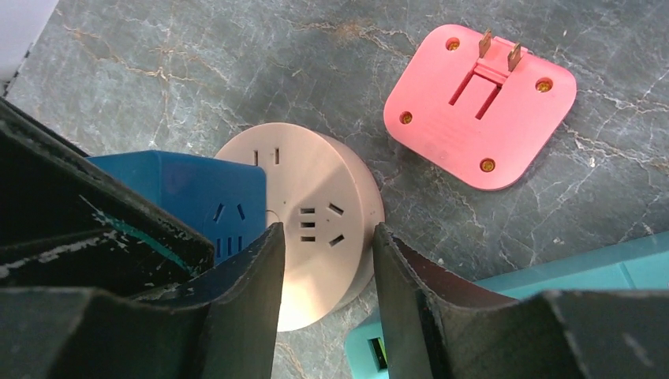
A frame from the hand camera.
Suppose the fingertips of the gripper sit at the origin. Along the camera axes, x forward, y right, z down, where is the pink adapter, in m?
(-0.012, 0.061, -0.052)
How far is the teal power strip from the closed-fingertip point along each camera axis (x forward, y right, z down)? Report x, y, z in m, measured from the fingertips.
(-0.045, 0.091, 0.007)
